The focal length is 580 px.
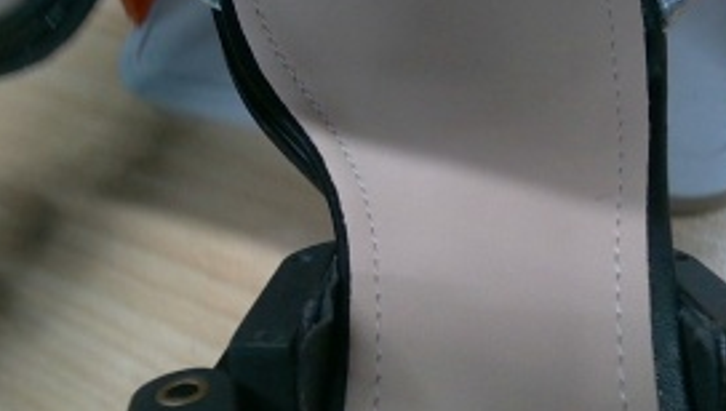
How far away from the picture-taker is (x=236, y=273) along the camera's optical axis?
0.675 ft

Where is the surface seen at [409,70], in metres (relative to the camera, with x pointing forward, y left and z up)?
(0.091, -0.007, 0.021)

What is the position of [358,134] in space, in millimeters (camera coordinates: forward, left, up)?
(90, 0, 11)

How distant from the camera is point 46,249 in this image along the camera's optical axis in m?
0.259

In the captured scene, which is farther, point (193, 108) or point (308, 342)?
point (193, 108)

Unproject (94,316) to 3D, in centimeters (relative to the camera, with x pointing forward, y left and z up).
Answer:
(23.2, 10.2, -4.3)

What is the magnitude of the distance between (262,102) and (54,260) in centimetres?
19.5

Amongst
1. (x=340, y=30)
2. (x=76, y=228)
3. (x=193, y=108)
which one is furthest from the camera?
(x=76, y=228)

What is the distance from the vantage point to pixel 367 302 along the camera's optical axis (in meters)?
0.080

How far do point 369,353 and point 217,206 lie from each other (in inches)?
6.03

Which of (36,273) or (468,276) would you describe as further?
(36,273)

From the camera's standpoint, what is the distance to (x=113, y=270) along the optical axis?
0.773ft

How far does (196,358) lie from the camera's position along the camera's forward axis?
202 mm

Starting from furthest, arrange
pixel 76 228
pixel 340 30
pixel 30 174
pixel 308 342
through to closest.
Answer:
pixel 30 174 > pixel 76 228 > pixel 340 30 > pixel 308 342

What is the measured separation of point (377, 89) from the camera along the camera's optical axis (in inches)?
3.62

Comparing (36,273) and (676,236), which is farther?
(36,273)

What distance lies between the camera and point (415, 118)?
89 mm

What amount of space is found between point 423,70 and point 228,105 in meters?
0.143

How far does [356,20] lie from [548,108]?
3.4cm

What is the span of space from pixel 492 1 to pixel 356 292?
49 mm

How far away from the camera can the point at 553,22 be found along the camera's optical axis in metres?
0.087

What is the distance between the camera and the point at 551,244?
3.08 inches

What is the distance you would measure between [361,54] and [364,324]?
0.043 meters
